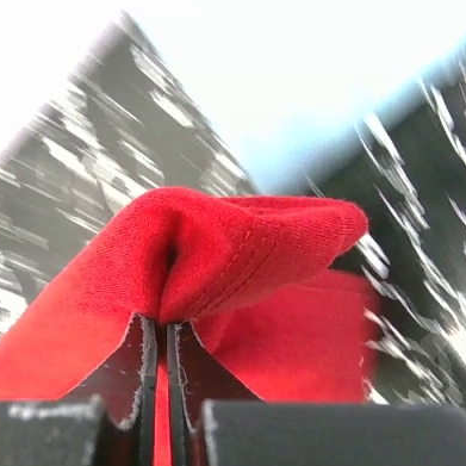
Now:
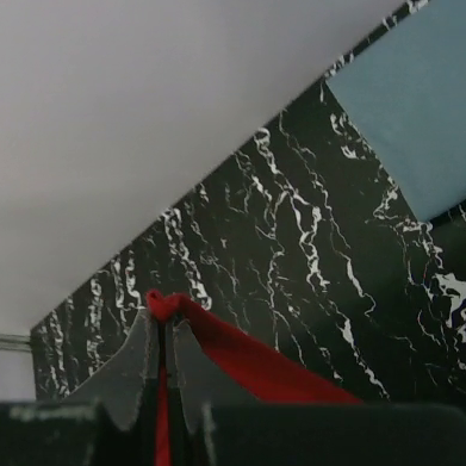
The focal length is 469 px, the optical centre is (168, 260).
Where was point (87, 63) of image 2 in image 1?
out of view
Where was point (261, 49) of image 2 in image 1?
out of view
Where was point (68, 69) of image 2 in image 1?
out of view
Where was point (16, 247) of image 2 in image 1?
out of view
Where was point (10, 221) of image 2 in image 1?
out of view
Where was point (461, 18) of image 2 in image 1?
out of view
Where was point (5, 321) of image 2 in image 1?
out of view
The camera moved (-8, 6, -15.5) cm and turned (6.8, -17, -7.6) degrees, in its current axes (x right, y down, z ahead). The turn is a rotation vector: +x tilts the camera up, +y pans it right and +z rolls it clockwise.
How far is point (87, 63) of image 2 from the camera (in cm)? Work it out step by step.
Match in image 1: out of view, so can't triangulate
Depth by eye ≈ 56.2 cm
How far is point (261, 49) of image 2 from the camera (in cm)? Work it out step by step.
Match in image 1: out of view, so can't triangulate
Depth by eye ≈ 60.5 cm
